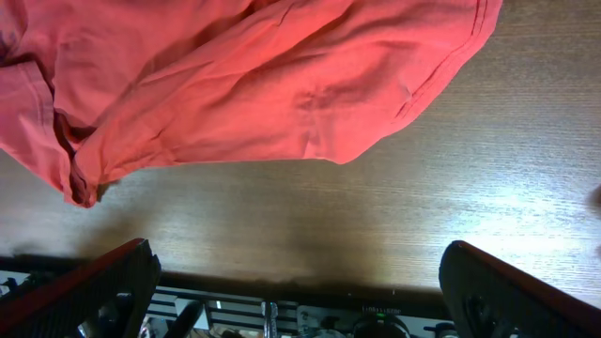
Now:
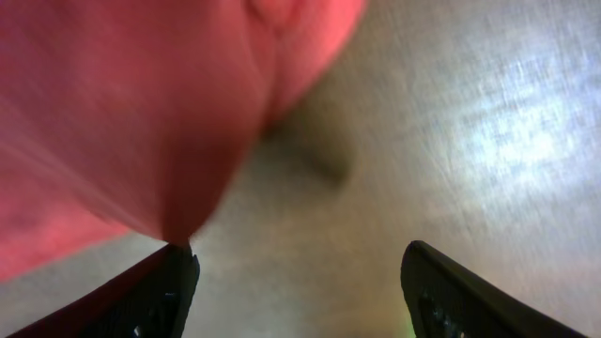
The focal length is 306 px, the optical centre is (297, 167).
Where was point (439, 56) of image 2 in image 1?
[432, 141]
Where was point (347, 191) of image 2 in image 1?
[387, 174]
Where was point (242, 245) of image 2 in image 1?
[338, 182]
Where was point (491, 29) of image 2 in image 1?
[448, 139]
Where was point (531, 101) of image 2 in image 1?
[455, 166]
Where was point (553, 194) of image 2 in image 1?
[456, 203]
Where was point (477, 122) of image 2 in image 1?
[438, 166]
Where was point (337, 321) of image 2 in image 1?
[356, 236]
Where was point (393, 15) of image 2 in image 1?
[423, 125]
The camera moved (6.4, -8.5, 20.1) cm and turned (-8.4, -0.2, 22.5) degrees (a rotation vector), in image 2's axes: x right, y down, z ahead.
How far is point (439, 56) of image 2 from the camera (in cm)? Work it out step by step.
Match in image 1: (432, 141)
Lens distortion: small
Corrected for the turn = (432, 141) rotated by (8.4, 0.2, -22.5) degrees = (408, 44)
Parallax in x = 408 - 439 = -31 px
Pixels from centre = 408 - 297 = 111 px
Depth = (focal length * move right - pixels from centre * move ahead) / parallax = (306 * 6.4 - 111 * 20.1) / (-31) = (1958.4 - 2231.1) / (-31) = -272.7 / (-31) = 8.8 cm
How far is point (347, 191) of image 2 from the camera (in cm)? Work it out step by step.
Match in image 1: (387, 174)
Lens distortion: small
Corrected for the turn = (387, 174) rotated by (8.4, 0.2, -22.5) degrees = (377, 94)
Parallax in y = 94 - 191 = -97 px
Pixels from centre = 94 - 167 = -73 px
Depth = (focal length * move down - pixels from centre * move ahead) / parallax = (306 * (-8.5) - (-73) * 20.1) / (-97) = (-2601 - (-1467.3)) / (-97) = -1133.7 / (-97) = 11.7 cm
